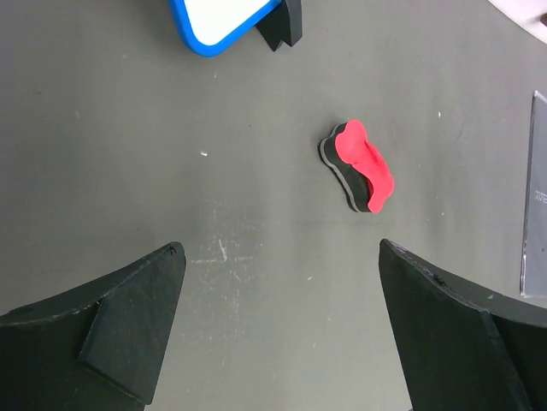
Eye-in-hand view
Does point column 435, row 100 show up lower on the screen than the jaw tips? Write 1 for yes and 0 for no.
0.
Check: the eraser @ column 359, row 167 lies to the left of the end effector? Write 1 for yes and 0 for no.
0
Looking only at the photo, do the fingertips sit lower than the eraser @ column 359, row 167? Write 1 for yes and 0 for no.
1.
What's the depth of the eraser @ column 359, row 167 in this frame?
Approx. 0.253 meters.
